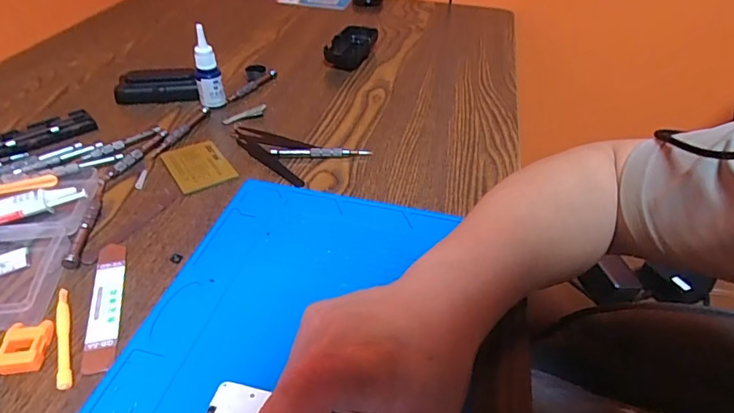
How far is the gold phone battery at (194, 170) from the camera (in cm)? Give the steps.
Opposite edges: (160, 155), (238, 175)
Physical size parallel to the image plane ≈ 8.2 cm
Size in pixels = √((238 − 160)² + (175 − 155)²) = 81 px
Focal length ≈ 470 px
Depth = focal length × physical size ÷ size in pixels = 470 × 8.2 ÷ 81 = 47.6 cm
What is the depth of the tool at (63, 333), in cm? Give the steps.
Opposite edges: (63, 288), (64, 390)
Physical size parallel to the image plane ≈ 7.0 cm
Size in pixels = √((64 − 63)² + (390 − 288)²) = 102 px
Depth = focal length × physical size ÷ size in pixels = 470 × 7.0 ÷ 102 = 32.3 cm
